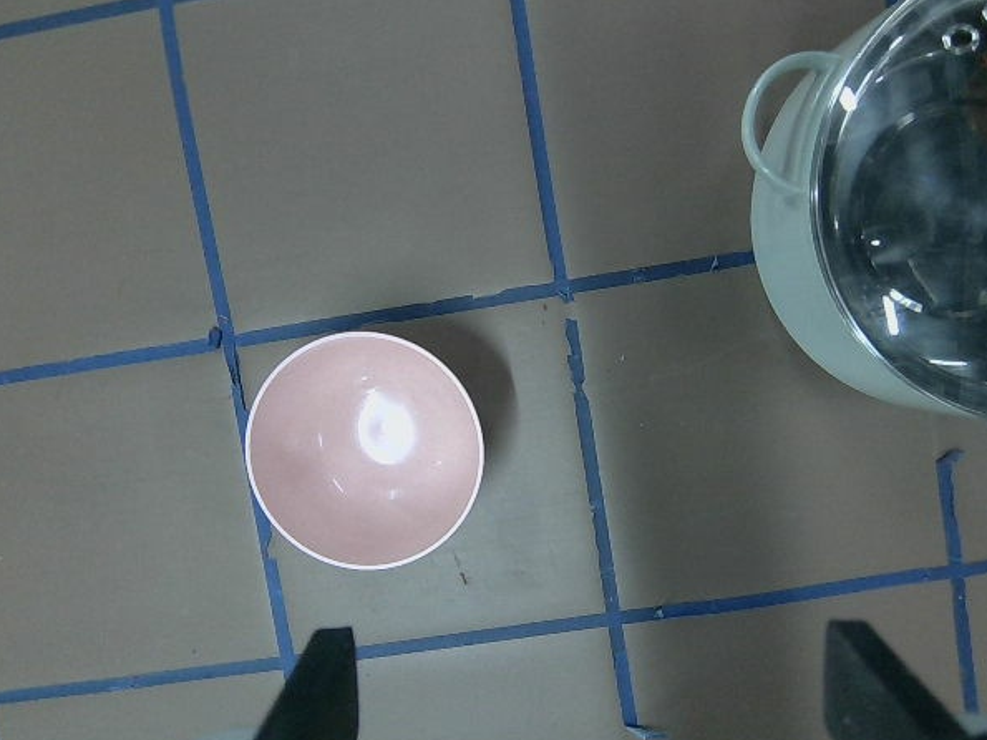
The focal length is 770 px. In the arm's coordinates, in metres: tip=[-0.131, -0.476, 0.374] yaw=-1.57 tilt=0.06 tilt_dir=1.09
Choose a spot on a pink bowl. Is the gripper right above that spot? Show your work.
Pink bowl: at (364, 442)
Spot straight below the gripper: (572, 408)
Error right in the picture ≈ -0.146 m
Error up in the picture ≈ -0.022 m
Picture right, in the arm's axes = (cos(yaw), sin(yaw)) = (cos(-1.57), sin(-1.57)) = (0.001, -1.000)
Picture up, in the arm's axes = (-sin(yaw), cos(yaw)) = (1.000, 0.001)
Move = error right × picture right + error up × picture up = -0.146 × (0.001, -1.000) + (-0.022) × (1.000, 0.001) = (-0.022, 0.146) m
New position = tip + move = (-0.131, -0.476) + (-0.022, 0.146) = (-0.153, -0.330) m
Length of the move = √((-0.022)² + 0.146²) = 0.148 m
Lined up (within 0.02 m)? 0.148 ≥ 0.02, so no
